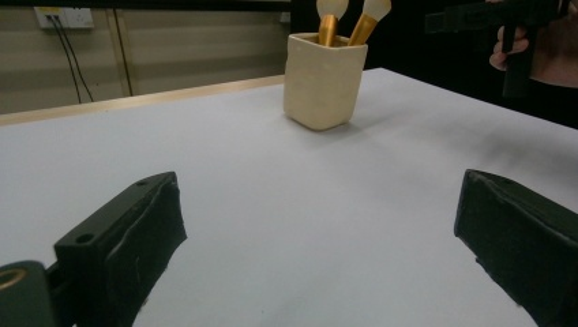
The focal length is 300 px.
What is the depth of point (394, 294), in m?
0.20
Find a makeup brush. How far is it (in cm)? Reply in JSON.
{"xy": [372, 14], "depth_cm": 34.7}
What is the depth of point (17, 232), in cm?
21.0
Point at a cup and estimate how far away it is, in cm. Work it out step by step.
Location: (323, 68)
Edges: (315, 130), (327, 46)
Apparent size = sqrt((327 - 315)^2 + (130 - 46)^2) = 85 px
Real size ≈ 10.4 cm
Distance = focal length * real size / apparent size = 300 * 10.4 / 85 = 36.7 cm
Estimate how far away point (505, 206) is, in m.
0.07
